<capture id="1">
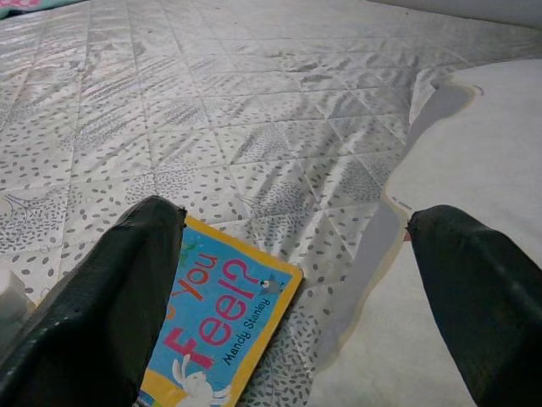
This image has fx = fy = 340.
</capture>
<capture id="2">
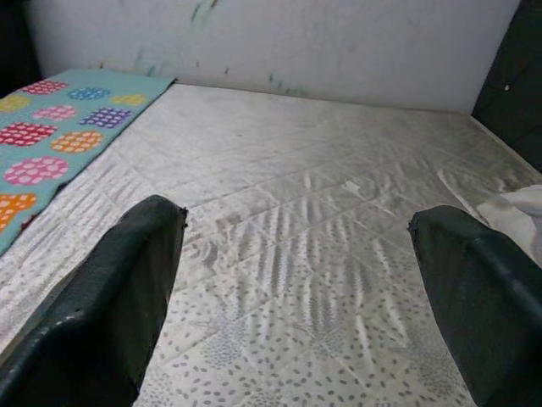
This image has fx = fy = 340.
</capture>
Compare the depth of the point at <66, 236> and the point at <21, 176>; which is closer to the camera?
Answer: the point at <66, 236>
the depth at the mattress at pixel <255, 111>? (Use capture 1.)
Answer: approx. 0.560 meters
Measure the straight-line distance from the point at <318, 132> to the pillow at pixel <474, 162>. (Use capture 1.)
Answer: approx. 0.292 meters
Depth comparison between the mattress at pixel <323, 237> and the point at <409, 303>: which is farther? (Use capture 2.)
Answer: the mattress at pixel <323, 237>
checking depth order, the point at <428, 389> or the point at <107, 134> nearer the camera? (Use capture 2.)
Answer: the point at <428, 389>
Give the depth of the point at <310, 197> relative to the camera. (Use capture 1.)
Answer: approx. 0.420 meters
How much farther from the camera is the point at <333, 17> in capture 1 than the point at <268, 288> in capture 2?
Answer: 0.431 meters
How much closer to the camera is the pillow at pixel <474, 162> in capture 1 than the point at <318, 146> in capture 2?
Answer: 0.753 meters
